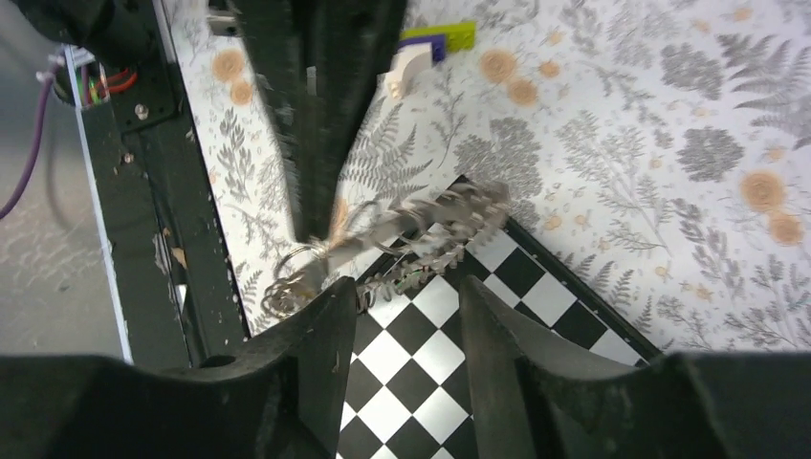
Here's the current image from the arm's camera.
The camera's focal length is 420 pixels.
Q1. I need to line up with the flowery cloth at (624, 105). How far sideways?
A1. Right 8.8 inches

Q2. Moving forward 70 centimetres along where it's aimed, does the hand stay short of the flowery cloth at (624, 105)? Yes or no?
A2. No

